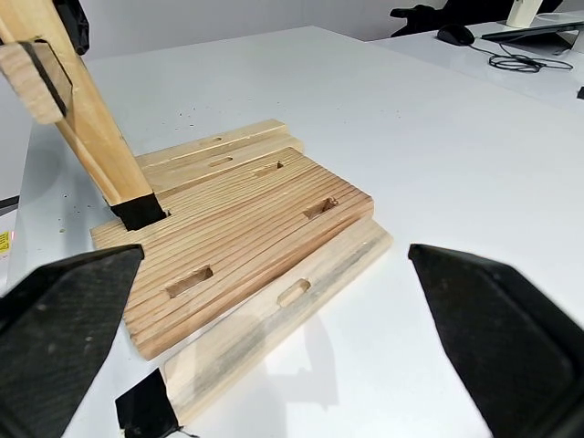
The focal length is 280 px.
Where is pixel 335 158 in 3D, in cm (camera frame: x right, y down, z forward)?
(6.2, -9.9, 35.5)

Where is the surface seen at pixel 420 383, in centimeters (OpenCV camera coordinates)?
(8.4, 9.3, 17.5)

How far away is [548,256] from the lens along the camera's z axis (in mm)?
238

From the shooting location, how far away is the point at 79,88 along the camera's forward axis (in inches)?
7.24

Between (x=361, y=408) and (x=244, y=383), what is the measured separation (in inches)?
2.92

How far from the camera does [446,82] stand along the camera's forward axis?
512 mm

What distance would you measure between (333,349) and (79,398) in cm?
15.5

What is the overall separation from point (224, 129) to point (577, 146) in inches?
18.86

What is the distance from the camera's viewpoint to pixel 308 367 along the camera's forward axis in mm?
185

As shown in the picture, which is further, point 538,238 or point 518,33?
point 518,33

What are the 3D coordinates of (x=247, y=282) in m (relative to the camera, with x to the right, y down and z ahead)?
(-0.030, 0.035, 0.207)

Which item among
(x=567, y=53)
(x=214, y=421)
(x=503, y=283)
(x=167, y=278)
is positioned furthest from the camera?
(x=567, y=53)

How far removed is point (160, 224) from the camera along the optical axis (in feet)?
0.822

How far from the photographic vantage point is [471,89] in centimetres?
48.8

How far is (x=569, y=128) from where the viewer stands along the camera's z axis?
386mm

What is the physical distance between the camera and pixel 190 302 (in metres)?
0.197

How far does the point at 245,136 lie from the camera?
1.162 feet

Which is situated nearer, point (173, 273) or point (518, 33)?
point (173, 273)

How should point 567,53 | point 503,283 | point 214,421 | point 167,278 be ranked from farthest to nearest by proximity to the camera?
point 567,53, point 167,278, point 214,421, point 503,283

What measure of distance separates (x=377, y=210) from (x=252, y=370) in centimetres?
19.3

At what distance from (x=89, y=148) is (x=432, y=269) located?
0.236 metres

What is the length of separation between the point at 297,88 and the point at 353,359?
486mm

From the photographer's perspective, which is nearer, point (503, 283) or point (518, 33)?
point (503, 283)
